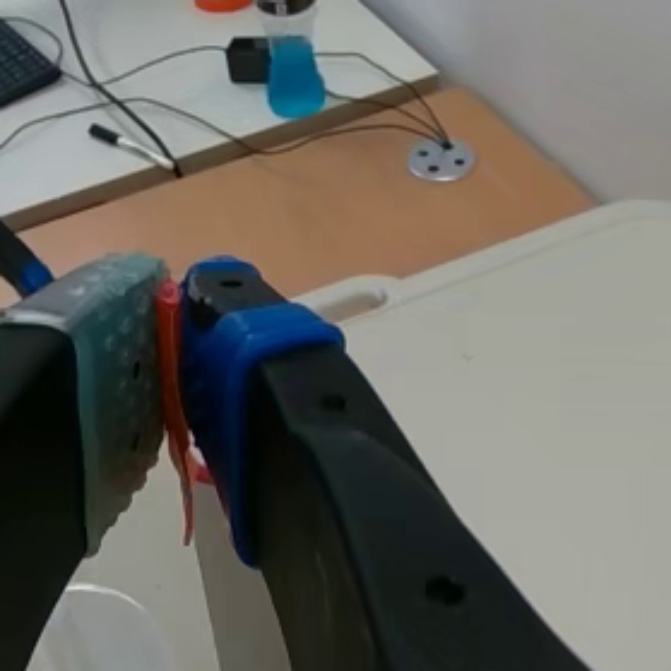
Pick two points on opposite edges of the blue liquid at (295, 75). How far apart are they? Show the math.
True size ≈ 9.2 cm
Edges: (295, 39), (295, 119)
Size in pixels = 119 - 39 = 80 px
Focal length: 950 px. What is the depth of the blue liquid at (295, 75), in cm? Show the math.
Depth = focal length · true size / size in pixels = 950 · 9.2 / 80 = 109.2 cm
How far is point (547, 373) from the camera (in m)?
0.53
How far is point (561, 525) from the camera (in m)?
0.46
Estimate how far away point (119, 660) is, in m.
0.44
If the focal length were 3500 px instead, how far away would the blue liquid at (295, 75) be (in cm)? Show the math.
Depth = focal length · true size / size in pixels = 3500 · 9.2 / 80 = 402.5 cm
